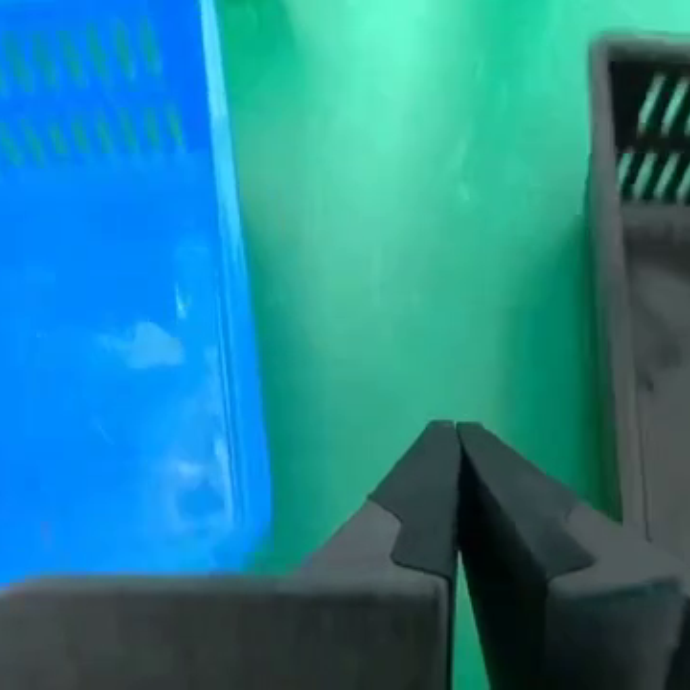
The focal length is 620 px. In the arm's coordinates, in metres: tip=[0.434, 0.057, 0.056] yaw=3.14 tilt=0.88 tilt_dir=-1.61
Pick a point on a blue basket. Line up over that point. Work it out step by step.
Blue basket: at (23, 437)
Spot straight below the gripper: (431, 531)
Error right in the image: about -0.105 m
Error up in the image: about 0.022 m
Image right, in the arm's axes = (cos(yaw), sin(yaw)) = (cos(3.14), sin(3.14)) = (-1.000, 0.002)
Image up, in the arm's axes = (-sin(yaw), cos(yaw)) = (-0.002, -1.000)
Move = error right * image right + error up * image up = -0.105 * (-1.000, 0.002) + 0.022 * (-0.002, -1.000) = (0.105, -0.022) m
New position = tip + move = (0.434, 0.057) + (0.105, -0.022) = (0.539, 0.035) m
Length of the move = sqrt(0.105^2 + (-0.022)^2) = 0.107 m
Lined up to begin with (within 0.02 m)? 0.107 >= 0.02, so no
